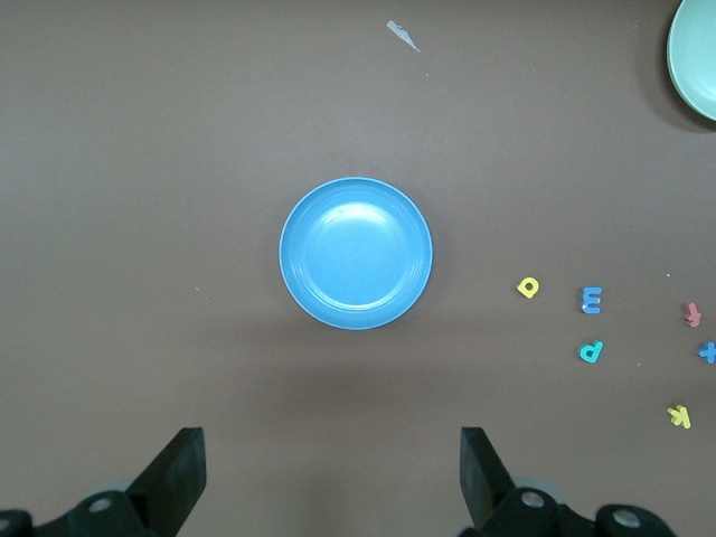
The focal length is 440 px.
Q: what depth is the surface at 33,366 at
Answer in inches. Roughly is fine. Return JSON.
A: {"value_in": 24}
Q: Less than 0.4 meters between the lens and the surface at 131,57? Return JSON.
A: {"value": false}
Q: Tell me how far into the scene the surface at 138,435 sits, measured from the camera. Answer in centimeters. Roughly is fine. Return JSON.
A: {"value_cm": 62}
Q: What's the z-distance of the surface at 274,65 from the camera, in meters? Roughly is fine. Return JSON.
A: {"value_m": 0.56}
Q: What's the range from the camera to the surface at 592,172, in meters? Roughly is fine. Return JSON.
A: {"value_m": 0.57}
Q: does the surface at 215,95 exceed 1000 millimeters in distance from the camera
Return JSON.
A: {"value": false}
